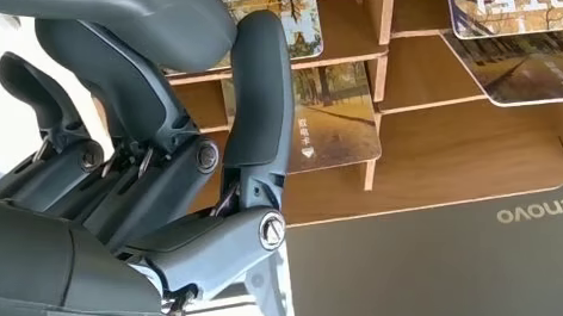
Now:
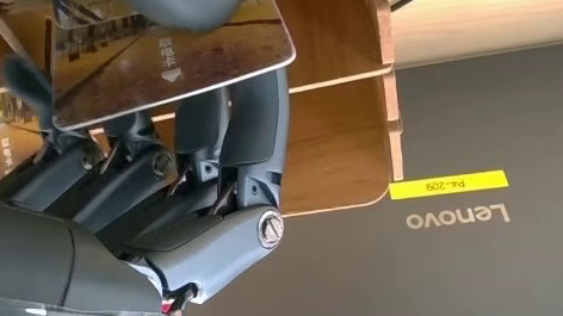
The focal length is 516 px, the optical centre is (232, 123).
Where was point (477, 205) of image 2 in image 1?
out of view
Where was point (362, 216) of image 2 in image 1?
[452, 214]
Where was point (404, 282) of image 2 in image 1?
[503, 271]
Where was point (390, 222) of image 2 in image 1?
[488, 216]
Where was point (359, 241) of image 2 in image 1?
[454, 237]
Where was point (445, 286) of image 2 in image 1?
[542, 273]
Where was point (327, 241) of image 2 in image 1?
[423, 239]
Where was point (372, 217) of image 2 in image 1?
[463, 215]
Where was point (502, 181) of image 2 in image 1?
out of view
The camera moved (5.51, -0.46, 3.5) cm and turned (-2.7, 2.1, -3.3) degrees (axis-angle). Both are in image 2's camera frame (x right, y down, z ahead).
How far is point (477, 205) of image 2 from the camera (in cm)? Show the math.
Match in image 1: out of view, so can't triangulate
Depth ~ 32.4 cm
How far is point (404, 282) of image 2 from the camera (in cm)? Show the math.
Match in image 1: (503, 271)
Lens distortion: small
With the camera's turn undone = (503, 271) rotated by (2.7, -2.1, 3.3) degrees = (468, 257)
Shift in x = 468 - 404 = 64 px
Pixels from centre = 468 - 232 = 236 px
Depth = (focal length * move right - pixels from centre * move ahead) / shift = (516 * 5.51 - 236 * 3.5) / 64 = (2843.16 - 826) / 64 = 2017.16 / 64 = 31.5 cm
